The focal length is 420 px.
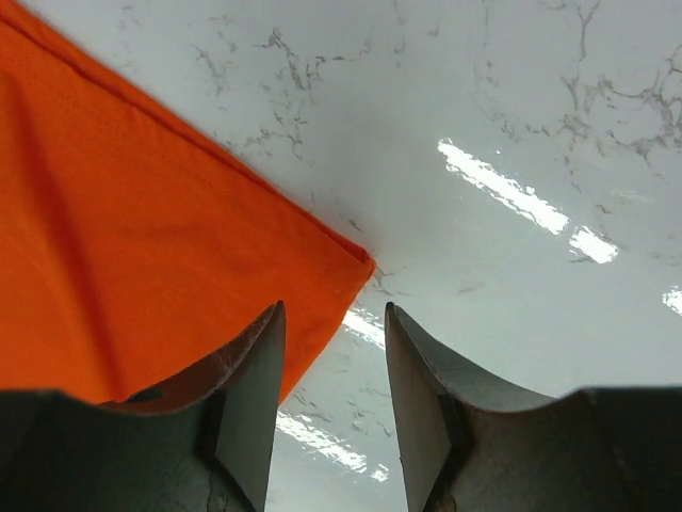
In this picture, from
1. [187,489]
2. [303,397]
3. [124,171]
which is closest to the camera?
[187,489]

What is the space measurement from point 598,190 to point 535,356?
2.92 inches

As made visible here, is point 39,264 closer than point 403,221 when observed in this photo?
No

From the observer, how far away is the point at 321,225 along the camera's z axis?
6.88 inches

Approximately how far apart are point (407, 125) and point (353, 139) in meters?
0.021

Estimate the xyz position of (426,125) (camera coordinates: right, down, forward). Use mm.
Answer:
(33, -50, 158)

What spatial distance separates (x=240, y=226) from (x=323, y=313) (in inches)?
2.06

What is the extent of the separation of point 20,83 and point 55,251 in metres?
0.072

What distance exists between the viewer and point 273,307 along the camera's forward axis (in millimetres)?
145

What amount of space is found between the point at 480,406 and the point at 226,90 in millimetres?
150

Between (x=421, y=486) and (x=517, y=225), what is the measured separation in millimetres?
113

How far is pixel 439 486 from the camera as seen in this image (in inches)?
2.83

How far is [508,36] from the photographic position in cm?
14.5

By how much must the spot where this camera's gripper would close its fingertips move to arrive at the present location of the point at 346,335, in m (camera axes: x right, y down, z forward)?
(0.005, 0.015, 0.041)

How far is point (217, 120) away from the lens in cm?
16.7

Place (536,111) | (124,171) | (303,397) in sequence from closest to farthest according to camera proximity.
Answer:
(536,111) → (124,171) → (303,397)

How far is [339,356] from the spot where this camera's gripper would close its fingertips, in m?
0.051

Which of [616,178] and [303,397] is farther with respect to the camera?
[303,397]

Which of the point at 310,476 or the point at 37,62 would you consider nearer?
the point at 37,62

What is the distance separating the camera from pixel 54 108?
172 millimetres

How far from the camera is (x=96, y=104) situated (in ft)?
0.558

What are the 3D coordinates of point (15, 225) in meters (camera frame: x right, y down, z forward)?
(-0.150, -0.015, 0.191)

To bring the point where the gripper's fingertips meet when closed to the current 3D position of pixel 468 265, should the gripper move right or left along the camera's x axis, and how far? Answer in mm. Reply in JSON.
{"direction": "right", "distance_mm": 55}

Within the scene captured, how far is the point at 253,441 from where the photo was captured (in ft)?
0.311

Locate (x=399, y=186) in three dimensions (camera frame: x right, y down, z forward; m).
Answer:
(0.024, -0.028, 0.166)

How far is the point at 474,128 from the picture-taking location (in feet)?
0.512

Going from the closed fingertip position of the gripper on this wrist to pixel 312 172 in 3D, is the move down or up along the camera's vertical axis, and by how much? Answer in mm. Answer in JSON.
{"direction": "up", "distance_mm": 55}
